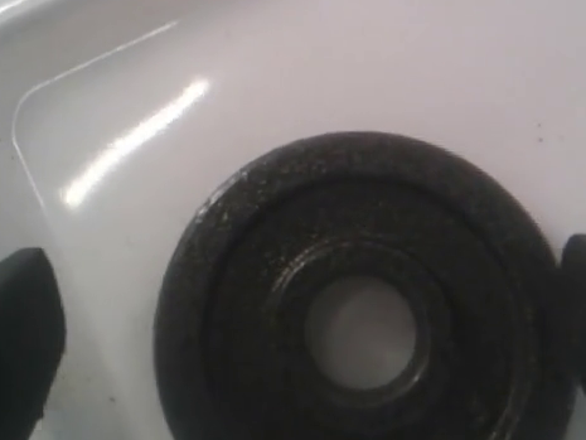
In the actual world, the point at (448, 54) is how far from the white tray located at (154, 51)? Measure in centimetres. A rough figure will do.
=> 8 centimetres
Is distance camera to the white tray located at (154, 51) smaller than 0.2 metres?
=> yes
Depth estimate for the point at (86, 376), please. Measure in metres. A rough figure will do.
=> 0.16 metres
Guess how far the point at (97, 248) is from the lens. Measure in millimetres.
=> 162 millimetres
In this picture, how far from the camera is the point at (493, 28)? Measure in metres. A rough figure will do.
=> 0.16 metres
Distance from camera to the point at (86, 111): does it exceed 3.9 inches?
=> yes
